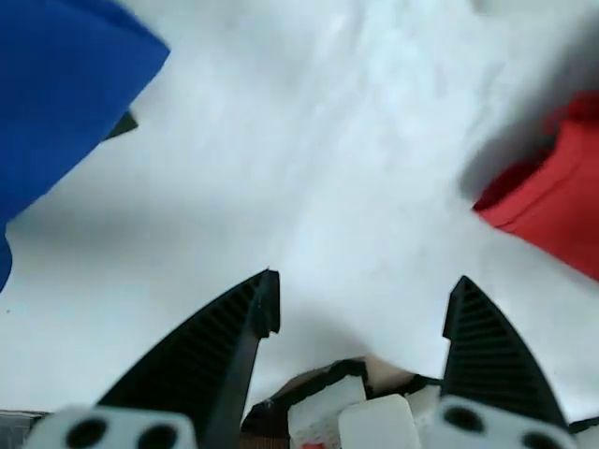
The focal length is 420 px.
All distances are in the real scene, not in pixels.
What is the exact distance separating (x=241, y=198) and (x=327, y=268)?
0.056 metres

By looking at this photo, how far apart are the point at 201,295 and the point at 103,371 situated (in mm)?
84

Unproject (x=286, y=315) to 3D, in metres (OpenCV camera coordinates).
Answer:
(-0.006, 0.047, 0.219)

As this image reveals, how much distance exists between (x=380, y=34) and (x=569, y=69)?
71mm

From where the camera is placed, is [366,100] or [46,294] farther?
[46,294]

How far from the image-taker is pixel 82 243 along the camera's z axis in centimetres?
18.0

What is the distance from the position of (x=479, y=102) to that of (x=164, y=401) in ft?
0.465

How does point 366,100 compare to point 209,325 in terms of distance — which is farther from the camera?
point 366,100

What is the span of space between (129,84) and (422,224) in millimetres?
129

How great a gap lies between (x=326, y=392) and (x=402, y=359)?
5.1 cm

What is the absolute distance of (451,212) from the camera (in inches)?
7.31

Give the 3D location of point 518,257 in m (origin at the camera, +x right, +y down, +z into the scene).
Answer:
(0.106, 0.016, 0.206)

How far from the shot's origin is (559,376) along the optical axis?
0.911ft

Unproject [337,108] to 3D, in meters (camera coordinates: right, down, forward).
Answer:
(0.014, -0.042, 0.152)

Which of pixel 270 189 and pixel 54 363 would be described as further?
pixel 54 363

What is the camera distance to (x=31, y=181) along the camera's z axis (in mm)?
153

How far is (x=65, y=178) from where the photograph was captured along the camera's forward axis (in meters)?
0.161

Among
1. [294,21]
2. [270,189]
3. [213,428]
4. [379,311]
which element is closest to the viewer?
[213,428]

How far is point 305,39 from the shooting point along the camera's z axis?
138mm

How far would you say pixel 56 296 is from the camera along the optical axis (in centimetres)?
19.8

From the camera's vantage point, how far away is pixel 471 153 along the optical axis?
168mm

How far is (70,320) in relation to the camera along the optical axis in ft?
0.684

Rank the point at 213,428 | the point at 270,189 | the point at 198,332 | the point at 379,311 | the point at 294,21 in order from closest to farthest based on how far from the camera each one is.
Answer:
the point at 213,428 < the point at 198,332 < the point at 294,21 < the point at 270,189 < the point at 379,311
